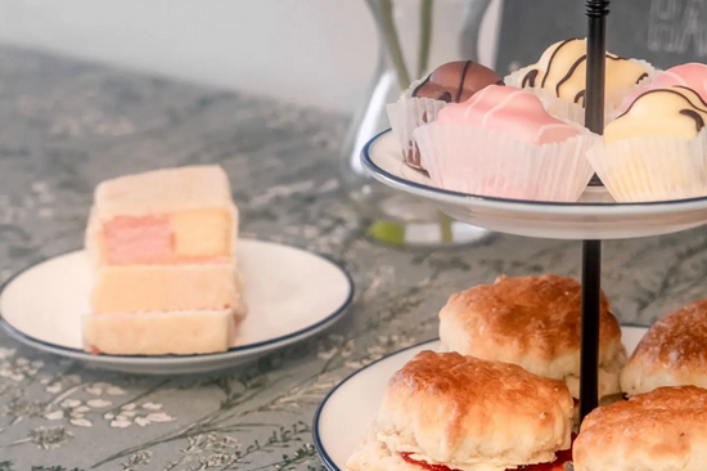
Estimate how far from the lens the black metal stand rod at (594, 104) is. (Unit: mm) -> around 635 mm
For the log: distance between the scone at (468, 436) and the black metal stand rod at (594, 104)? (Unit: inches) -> around 4.7 in
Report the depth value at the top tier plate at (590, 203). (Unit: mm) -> around 583 mm
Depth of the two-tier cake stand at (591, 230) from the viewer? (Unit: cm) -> around 60.7 cm
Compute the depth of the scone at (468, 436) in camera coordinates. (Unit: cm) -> around 62.4 cm
